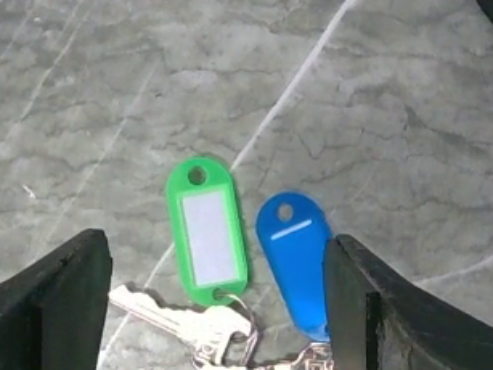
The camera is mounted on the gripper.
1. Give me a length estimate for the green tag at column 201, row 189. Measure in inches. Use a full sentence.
The actual length of the green tag at column 201, row 189 is close to 1.9 inches.
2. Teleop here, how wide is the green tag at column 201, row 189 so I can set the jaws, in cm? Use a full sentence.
Measured across, the green tag at column 201, row 189 comes to 2.2 centimetres.
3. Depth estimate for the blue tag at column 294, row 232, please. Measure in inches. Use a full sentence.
From where the picture was taken, the blue tag at column 294, row 232 is about 7.9 inches away.
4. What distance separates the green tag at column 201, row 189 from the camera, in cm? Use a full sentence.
The green tag at column 201, row 189 sits 20.8 centimetres from the camera.
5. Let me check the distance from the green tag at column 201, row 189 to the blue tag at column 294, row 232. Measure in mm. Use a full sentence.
distance from the green tag at column 201, row 189 to the blue tag at column 294, row 232 is roughly 34 millimetres
